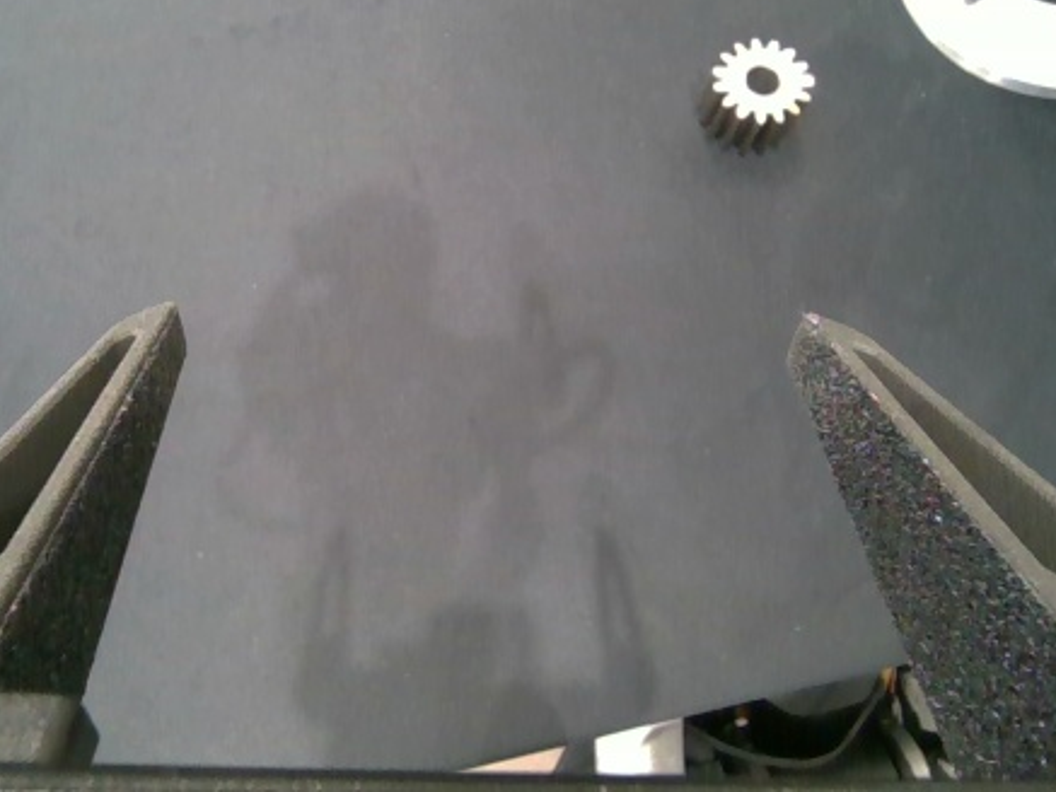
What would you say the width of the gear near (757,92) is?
40 mm or so.
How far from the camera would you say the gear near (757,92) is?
That's 347 mm.
